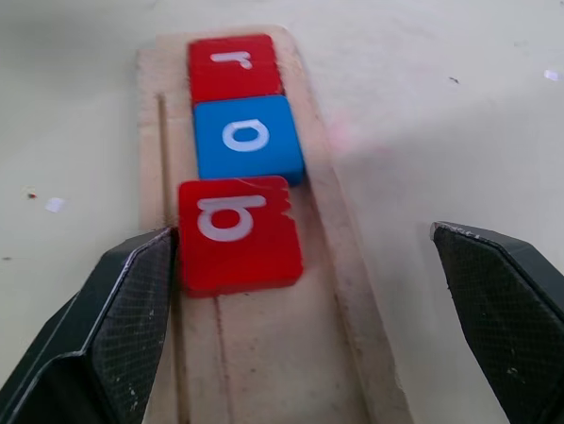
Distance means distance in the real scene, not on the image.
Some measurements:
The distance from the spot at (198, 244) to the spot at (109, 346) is 3.7 cm.
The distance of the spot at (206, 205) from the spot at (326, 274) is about 3.6 cm.
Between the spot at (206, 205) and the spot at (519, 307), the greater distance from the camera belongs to the spot at (206, 205).
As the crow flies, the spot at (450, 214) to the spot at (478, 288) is 3.2 cm.
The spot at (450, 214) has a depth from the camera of 10.7 cm.
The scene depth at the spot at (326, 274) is 9.6 cm.
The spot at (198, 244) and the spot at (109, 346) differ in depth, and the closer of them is the spot at (109, 346).
